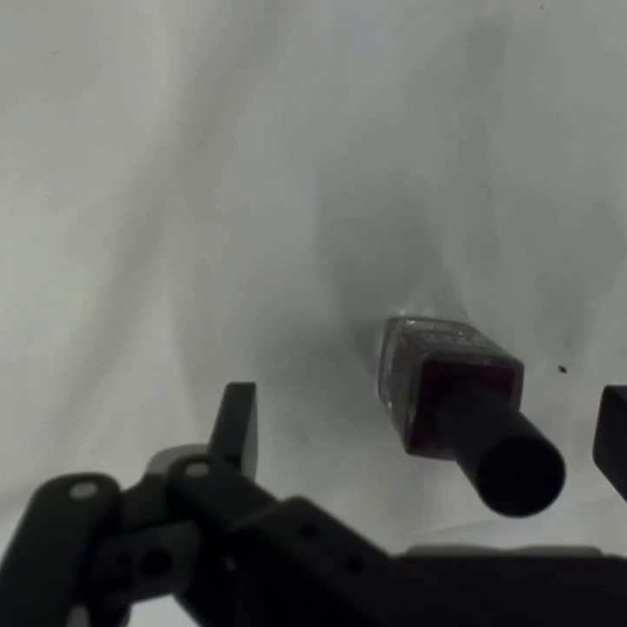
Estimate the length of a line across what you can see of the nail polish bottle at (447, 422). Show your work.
Real span ≈ 3.1 cm
Edges: (402, 442), (521, 391)
Apparent span = √((521 - 402)² + (442 - 391)²) = 129 px
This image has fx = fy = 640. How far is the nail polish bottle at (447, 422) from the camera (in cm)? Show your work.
Distance from the camera = focal length · real span / apparent span = 640 · 3.1 / 129 = 15.4 cm
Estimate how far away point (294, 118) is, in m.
0.18
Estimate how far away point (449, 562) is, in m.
0.09
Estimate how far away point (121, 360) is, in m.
0.20
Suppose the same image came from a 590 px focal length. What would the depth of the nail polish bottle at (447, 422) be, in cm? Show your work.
Distance from the camera = focal length · real span / apparent span = 590 · 3.1 / 129 = 14.2 cm
